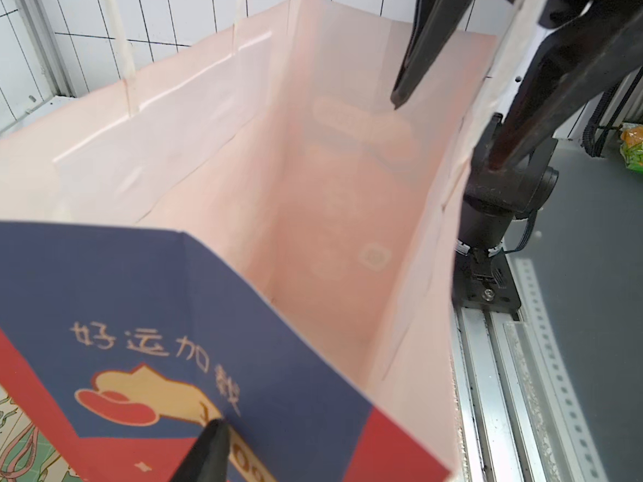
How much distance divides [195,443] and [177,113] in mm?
117

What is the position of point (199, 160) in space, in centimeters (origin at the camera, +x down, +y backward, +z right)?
(-3.7, -17.1, -5.9)

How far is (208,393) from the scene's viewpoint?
85 millimetres

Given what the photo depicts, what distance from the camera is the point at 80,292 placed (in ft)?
0.243

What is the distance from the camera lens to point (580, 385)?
0.366 meters

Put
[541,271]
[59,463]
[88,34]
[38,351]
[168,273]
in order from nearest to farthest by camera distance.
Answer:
[168,273]
[38,351]
[59,463]
[541,271]
[88,34]

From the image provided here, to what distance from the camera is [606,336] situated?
0.404m

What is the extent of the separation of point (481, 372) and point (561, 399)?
0.067 meters

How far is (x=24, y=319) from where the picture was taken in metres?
0.081

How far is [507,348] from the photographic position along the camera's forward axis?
383 millimetres

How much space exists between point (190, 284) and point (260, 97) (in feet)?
0.538

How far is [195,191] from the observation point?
0.178 meters

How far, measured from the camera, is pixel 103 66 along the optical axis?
25.98 inches

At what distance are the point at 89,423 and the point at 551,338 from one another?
41.7 cm

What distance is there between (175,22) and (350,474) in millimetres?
714

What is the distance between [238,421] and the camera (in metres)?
0.082

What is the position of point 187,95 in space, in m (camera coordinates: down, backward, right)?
(-0.058, -0.150, -0.057)

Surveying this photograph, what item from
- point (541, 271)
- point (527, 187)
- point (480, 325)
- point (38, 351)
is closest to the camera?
point (38, 351)

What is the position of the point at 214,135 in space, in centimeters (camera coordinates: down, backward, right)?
(-4.9, -17.6, -5.3)

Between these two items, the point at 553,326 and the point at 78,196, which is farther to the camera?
the point at 553,326

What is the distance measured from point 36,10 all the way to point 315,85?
67.4 cm

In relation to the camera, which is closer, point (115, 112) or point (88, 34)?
point (115, 112)

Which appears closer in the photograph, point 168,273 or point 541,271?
point 168,273
